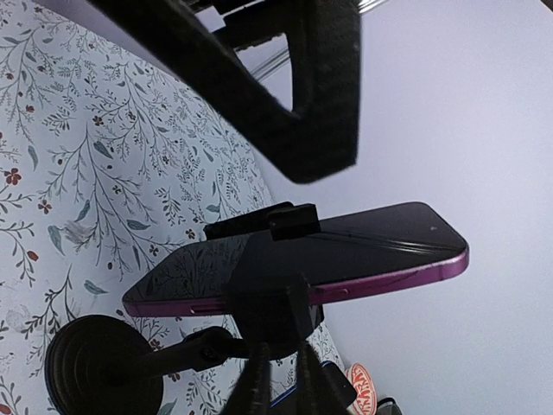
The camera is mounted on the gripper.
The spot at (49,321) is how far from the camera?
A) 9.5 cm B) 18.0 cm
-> B
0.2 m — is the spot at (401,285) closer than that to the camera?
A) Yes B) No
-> A
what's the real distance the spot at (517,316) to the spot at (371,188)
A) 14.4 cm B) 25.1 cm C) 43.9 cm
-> C
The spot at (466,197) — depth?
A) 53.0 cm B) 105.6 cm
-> A
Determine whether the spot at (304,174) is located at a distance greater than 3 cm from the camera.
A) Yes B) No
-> A
